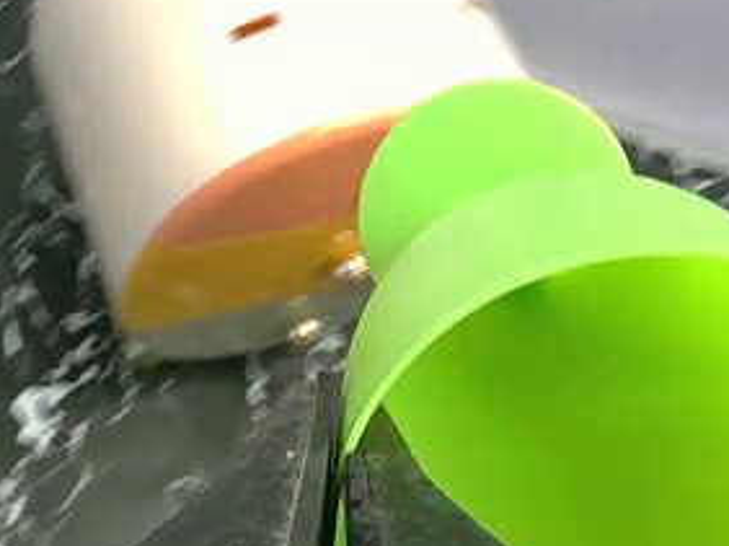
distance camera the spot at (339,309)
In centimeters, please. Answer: 58.9 centimeters from the camera.
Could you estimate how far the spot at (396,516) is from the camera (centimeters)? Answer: 9.4 centimeters, roughly.
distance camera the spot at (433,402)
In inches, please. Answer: 7.1 inches from the camera.
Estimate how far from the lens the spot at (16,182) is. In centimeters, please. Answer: 62.6 centimeters or so.
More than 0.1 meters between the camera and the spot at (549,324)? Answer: Yes.
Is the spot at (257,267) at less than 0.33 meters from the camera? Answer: No.
